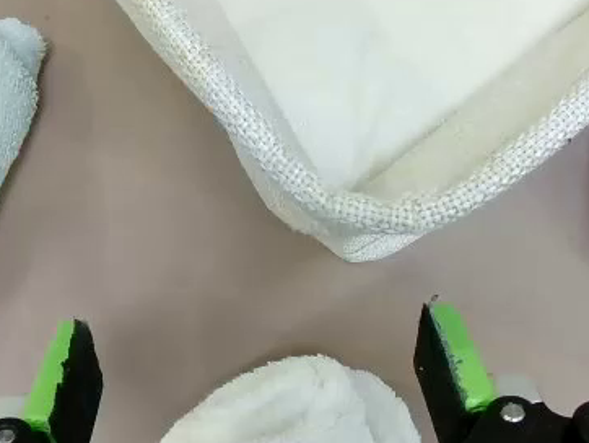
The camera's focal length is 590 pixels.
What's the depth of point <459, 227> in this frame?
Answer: I'd say 24.2 centimeters.
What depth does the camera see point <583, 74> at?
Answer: Close to 11.5 centimeters.
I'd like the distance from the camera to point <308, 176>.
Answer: I'd estimate 10.8 centimeters.
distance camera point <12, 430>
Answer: Approximately 9.2 centimeters.
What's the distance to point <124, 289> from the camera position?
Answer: Looks like 24.9 centimeters.
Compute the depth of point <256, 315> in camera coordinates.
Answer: Looks like 24.6 centimeters.
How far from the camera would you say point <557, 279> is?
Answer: Approximately 24.0 centimeters.
